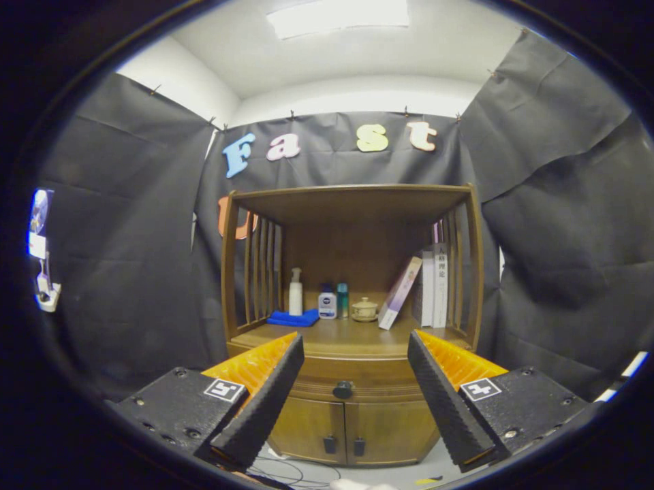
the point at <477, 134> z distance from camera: 82.6 centimeters
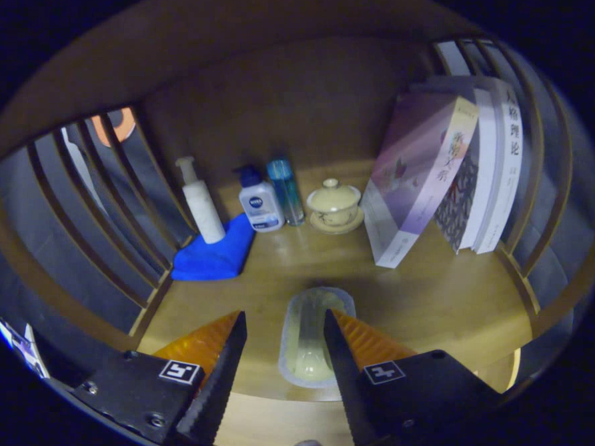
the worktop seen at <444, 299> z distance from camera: 18.6 centimeters
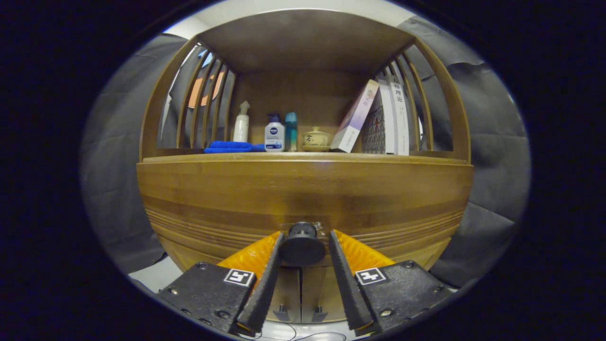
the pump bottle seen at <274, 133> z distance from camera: 43.0 centimeters
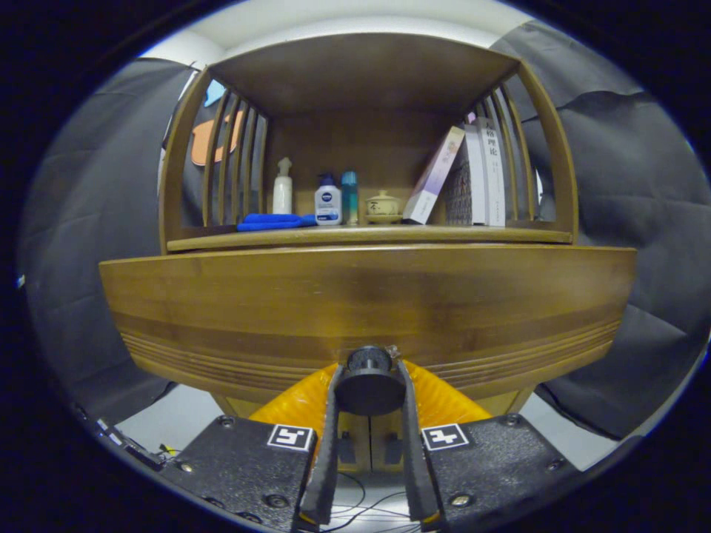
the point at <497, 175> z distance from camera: 35.5 centimeters
